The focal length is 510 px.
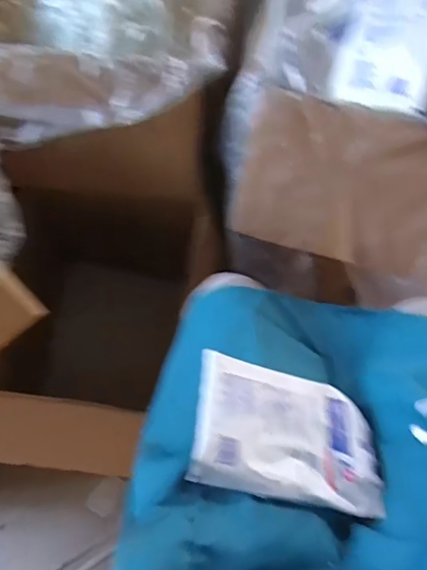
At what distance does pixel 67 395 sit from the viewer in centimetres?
104.0

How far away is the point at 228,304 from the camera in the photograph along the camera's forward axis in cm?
55.5

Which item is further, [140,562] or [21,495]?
[21,495]

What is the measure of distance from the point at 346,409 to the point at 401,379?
68mm

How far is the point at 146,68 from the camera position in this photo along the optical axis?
670 mm

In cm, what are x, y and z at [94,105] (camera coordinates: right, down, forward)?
(-15.7, -23.8, 70.8)

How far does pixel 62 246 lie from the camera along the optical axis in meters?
1.038

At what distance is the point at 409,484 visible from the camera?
0.473 metres

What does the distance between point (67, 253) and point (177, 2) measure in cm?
49.5

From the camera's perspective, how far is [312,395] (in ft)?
1.691

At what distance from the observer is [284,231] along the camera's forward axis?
0.706 metres

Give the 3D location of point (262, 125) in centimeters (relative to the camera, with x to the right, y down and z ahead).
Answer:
(6.4, -20.4, 66.6)

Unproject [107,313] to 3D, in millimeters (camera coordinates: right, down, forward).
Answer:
(-219, 61, 1078)

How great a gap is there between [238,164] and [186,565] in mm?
495

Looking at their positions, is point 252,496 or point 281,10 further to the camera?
point 281,10

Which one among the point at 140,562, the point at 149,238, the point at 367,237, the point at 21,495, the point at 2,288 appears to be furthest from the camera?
the point at 149,238

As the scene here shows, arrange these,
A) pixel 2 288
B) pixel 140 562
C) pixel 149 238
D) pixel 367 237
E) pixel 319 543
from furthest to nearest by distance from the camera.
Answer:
pixel 149 238
pixel 367 237
pixel 2 288
pixel 319 543
pixel 140 562

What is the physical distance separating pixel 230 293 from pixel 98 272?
565 mm

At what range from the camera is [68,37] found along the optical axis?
2.577 ft

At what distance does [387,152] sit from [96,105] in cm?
38.5

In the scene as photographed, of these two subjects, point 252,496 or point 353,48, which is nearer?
point 252,496

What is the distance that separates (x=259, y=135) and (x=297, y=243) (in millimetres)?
151

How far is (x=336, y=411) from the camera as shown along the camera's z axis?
1.695ft
